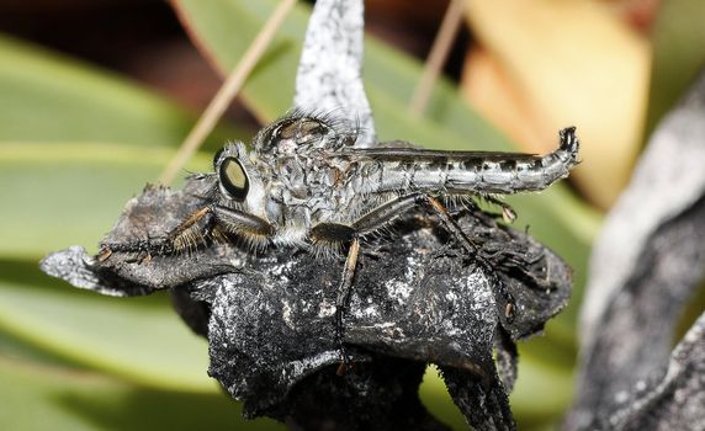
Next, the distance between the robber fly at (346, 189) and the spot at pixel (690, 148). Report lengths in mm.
26 millimetres.

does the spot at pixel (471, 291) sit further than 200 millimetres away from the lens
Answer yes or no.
No.

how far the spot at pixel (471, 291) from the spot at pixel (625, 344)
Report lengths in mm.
24 millimetres.

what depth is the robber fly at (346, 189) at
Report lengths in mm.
75 millimetres.

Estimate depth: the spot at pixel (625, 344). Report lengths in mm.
89 millimetres.

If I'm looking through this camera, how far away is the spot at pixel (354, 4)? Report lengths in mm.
83 millimetres.

